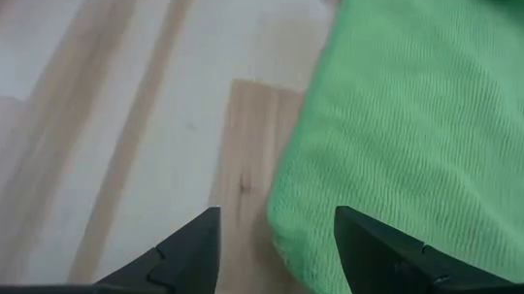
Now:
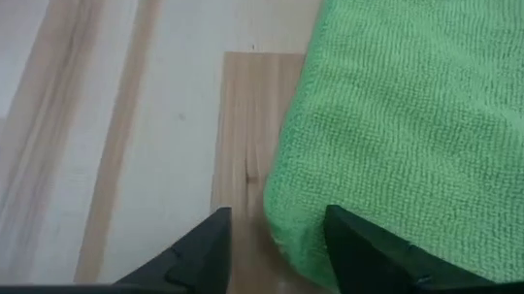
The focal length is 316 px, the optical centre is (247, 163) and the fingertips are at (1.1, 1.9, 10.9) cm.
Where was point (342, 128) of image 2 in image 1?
[330, 166]
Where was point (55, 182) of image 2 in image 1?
[65, 175]
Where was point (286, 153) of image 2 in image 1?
[283, 180]
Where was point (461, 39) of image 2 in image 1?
[425, 105]
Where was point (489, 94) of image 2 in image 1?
[443, 152]
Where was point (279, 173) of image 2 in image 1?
[278, 196]
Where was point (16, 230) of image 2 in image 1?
[21, 215]
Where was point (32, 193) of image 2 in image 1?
[41, 182]
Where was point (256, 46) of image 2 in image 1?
[260, 78]
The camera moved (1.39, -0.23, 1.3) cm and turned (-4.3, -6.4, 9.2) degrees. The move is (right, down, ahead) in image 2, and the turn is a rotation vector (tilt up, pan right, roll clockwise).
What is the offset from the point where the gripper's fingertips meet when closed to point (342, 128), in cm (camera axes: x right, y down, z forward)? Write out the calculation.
In image 1: (330, 166)
Lens distortion: small
Corrected for the turn = (330, 166) rotated by (4.3, 6.4, -9.2) degrees = (367, 125)
Parallax in x = 367 - 342 = 25 px
Pixels from centre = 367 - 247 = 120 px
Depth = (focal length · move right - pixels from centre · move ahead) / parallax = (316 · 1.39 - 120 · 1.3) / 25 = (439.24 - 156) / 25 = 283.24 / 25 = 11.3 cm
Right of the camera = (x - centre x) · depth / focal length = (342 - 247) · 11.3 / 316 = 3.4 cm
Down from the camera = (y - centre y) · depth / focal length = (128 - 163) · 11.3 / 316 = -1.3 cm
From the fingertips = (right, down, depth) - fingertips = (3.4, -1.3, 11.3) - (1.1, 1.9, 10.9) = (2.3, -3.2, 0.4) cm
If I closed now, would that point be between the fingertips? no
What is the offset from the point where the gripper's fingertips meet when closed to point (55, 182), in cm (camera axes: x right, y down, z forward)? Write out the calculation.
In image 1: (65, 175)
Lens distortion: small
Corrected for the turn = (65, 175) rotated by (4.3, 6.4, -9.2) degrees = (112, 176)
Parallax in x = 112 - 55 = 57 px
Pixels from centre = 112 - 247 = -135 px
Depth = (focal length · move right - pixels from centre · move ahead) / parallax = (316 · 1.39 - (-135) · 1.3) / 57 = (439.24 - (-175.5)) / 57 = 614.74 / 57 = 10.8 cm
Right of the camera = (x - centre x) · depth / focal length = (55 - 247) · 10.8 / 316 = -6.6 cm
Down from the camera = (y - centre y) · depth / focal length = (182 - 163) · 10.8 / 316 = 0.6 cm
From the fingertips = (right, down, depth) - fingertips = (-6.6, 0.6, 10.8) - (1.1, 1.9, 10.9) = (-7.7, -1.3, -0.1) cm
If I closed now, would that point be between the fingertips? no
